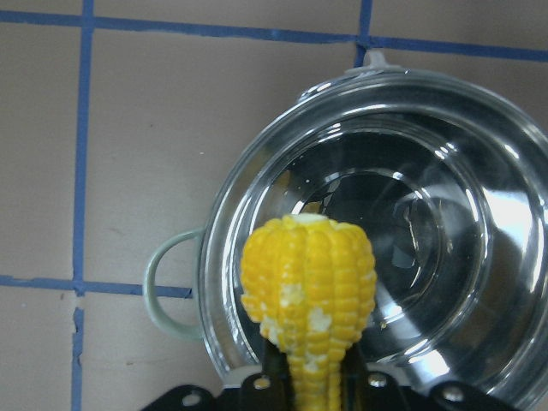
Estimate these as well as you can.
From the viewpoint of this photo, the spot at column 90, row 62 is 35.4 cm away.
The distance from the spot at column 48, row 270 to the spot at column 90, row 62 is 19.6 cm.
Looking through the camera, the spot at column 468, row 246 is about 31.5 cm away.
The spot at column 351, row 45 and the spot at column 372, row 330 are 25.0 cm apart.
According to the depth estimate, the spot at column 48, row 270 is 37.5 cm from the camera.
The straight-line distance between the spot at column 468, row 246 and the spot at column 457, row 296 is 4.2 cm.
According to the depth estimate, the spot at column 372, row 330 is 34.3 cm from the camera.
